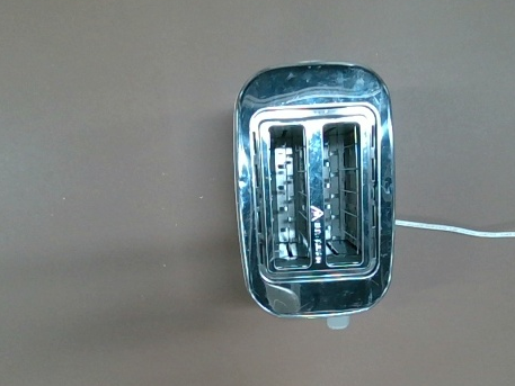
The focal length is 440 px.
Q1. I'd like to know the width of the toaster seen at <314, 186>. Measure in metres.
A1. 0.156 m.

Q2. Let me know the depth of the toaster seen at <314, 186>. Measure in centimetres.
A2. 42.4 cm.

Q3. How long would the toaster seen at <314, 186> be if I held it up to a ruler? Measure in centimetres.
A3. 24.7 cm.

